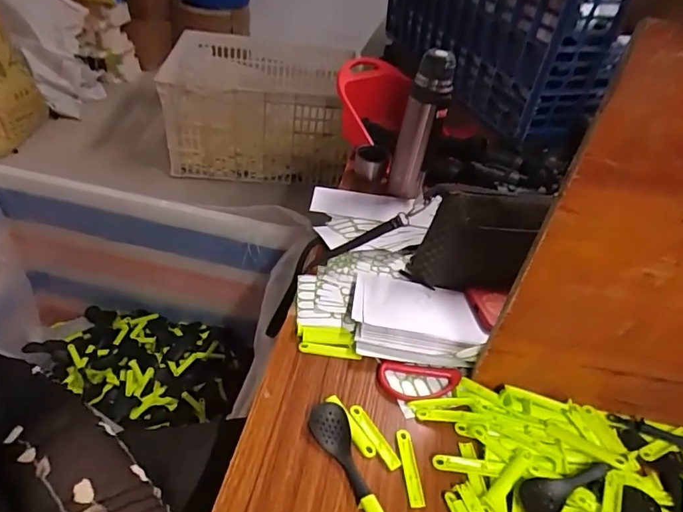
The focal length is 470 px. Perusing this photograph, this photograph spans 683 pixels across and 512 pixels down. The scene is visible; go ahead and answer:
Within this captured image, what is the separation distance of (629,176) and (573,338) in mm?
185

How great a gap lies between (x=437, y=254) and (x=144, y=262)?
89.9cm

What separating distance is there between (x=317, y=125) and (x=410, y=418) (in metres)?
1.731

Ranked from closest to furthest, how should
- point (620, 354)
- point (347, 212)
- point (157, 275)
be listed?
point (620, 354) → point (347, 212) → point (157, 275)

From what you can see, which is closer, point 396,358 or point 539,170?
point 396,358

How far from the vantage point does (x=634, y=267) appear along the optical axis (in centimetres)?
43.1

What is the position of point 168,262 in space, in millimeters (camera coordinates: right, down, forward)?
(-459, 18, 1235)

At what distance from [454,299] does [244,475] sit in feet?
1.134

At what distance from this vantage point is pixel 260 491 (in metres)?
0.434

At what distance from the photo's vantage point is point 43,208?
3.831ft

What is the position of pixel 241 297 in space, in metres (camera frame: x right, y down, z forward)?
(-0.269, 0.113, 1.258)

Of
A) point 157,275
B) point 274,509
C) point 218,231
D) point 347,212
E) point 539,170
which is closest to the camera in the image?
point 274,509

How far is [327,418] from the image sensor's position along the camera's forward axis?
49.1cm

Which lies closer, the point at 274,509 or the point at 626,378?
the point at 274,509

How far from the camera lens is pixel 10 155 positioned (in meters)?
2.115

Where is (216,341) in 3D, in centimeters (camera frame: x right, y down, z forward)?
(-34.2, 23.4, 127.9)

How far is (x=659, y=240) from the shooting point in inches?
16.26

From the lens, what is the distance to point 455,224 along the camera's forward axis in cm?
62.6

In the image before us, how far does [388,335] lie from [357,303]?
0.055m

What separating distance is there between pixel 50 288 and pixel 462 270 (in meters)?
1.206

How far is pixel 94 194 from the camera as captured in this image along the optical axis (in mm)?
1143

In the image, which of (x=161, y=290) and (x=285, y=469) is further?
(x=161, y=290)

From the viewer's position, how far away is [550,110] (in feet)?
3.451
